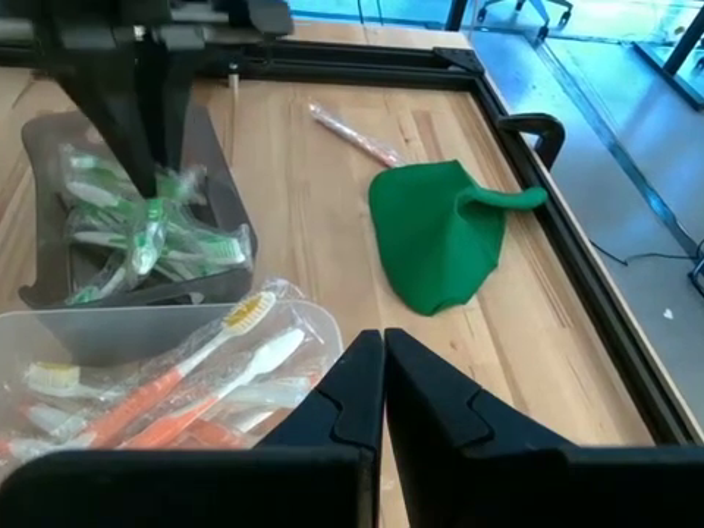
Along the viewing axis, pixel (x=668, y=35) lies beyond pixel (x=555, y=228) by 290.6 centimeters.
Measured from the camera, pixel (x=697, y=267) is 178.3 centimeters away.
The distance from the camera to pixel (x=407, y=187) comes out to 45.2 centimeters.
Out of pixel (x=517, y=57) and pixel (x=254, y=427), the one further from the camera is pixel (x=517, y=57).
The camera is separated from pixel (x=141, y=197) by 26.6 centimeters.
